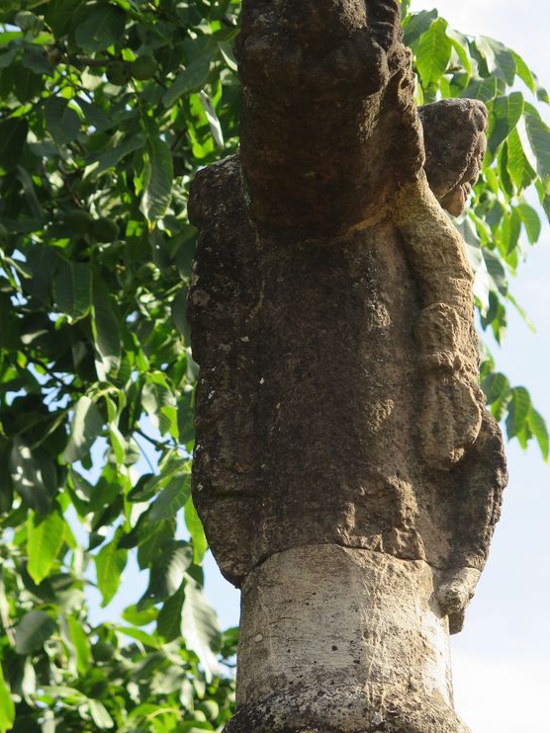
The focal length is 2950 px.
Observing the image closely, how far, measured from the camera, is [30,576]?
10.6 metres

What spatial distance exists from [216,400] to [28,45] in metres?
2.93

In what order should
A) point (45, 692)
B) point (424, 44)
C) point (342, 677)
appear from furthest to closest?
point (45, 692)
point (424, 44)
point (342, 677)

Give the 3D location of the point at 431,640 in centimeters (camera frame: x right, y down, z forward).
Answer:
(29, 50, 541)

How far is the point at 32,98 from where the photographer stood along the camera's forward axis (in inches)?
359

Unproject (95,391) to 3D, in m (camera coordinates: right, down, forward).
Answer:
(-0.57, 0.08, 9.44)

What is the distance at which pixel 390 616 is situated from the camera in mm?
5299

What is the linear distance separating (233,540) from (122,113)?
11.2 ft

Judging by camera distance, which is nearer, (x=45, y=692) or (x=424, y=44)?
(x=424, y=44)

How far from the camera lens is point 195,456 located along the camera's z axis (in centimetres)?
590

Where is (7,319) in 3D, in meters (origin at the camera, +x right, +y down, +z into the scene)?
(-0.87, -0.15, 9.62)

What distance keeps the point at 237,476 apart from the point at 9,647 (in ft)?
23.1

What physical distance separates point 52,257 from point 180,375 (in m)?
1.21

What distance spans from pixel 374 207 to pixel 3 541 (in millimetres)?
8275

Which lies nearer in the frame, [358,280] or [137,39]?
[358,280]

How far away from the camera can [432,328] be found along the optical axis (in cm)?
585

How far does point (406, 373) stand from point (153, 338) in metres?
4.78

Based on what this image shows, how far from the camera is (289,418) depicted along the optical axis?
5632 mm

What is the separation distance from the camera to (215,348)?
5.99m

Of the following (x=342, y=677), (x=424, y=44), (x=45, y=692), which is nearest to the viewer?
(x=342, y=677)

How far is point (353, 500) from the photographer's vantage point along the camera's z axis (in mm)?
5455

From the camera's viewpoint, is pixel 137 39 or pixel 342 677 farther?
pixel 137 39

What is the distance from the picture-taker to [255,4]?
5.31 meters
